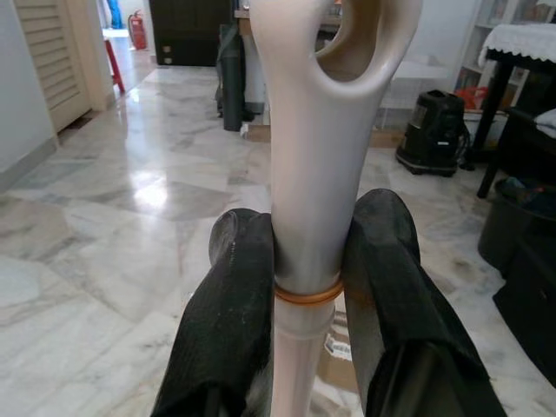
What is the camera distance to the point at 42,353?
0.917 metres

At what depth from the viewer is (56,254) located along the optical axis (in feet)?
4.047

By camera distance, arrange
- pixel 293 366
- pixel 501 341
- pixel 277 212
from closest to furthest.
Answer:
pixel 277 212, pixel 293 366, pixel 501 341

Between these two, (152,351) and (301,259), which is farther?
(152,351)

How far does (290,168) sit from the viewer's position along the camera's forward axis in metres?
0.077

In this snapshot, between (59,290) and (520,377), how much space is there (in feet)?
4.441

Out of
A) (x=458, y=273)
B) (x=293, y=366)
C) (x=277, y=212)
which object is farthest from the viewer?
(x=458, y=273)

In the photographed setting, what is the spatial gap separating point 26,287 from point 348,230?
1324 millimetres

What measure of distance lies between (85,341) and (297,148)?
109.5cm

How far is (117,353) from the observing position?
92.8 cm

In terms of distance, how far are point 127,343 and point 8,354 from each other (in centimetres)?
29.1

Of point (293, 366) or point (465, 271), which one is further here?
point (465, 271)

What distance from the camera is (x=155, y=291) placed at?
111.5 centimetres

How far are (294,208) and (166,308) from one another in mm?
1084

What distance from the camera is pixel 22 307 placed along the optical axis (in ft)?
3.390

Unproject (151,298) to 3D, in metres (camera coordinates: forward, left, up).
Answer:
(1.090, 0.406, -0.283)

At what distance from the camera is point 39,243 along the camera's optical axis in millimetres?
1284

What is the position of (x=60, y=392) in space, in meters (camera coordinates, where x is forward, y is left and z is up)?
(0.839, 0.531, -0.443)

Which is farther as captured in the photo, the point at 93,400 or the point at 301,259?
the point at 93,400

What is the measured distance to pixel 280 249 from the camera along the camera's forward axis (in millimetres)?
86

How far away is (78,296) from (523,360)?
1.309 meters

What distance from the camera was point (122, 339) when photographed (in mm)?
963

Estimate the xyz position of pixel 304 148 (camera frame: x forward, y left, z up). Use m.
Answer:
(0.072, -0.004, 0.012)
